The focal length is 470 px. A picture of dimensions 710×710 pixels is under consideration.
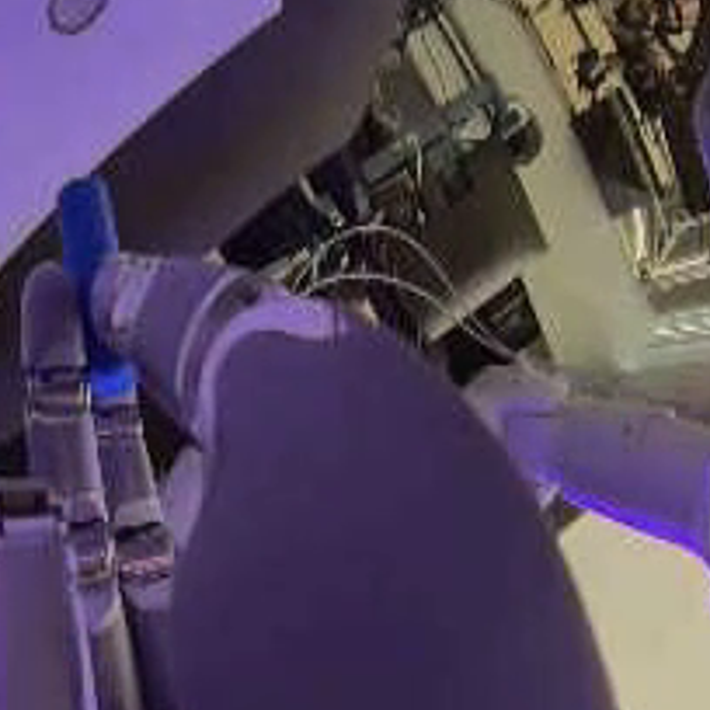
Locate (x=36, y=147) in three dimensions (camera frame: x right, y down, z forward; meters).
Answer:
(-0.126, -0.075, 0.160)

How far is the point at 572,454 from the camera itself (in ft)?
1.497

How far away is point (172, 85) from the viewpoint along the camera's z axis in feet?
0.692

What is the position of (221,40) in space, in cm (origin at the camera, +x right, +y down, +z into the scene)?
(-5.8, -12.7, 21.1)

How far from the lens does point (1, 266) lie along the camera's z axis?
208 mm

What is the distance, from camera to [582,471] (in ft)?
1.461

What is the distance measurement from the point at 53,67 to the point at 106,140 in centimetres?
7.3

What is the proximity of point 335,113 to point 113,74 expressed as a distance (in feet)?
1.120

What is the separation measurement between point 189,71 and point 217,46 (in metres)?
0.017

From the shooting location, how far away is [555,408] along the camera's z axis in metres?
0.489

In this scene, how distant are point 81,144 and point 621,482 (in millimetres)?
468

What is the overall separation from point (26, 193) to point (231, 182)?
0.265 m

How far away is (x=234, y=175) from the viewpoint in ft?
1.376

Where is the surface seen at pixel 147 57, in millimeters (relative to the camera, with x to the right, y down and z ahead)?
(-81, -106, 176)

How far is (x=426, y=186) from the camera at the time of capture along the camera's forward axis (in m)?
1.580

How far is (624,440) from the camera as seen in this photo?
0.416 m

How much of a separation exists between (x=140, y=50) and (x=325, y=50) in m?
0.185

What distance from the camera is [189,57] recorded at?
0.203m
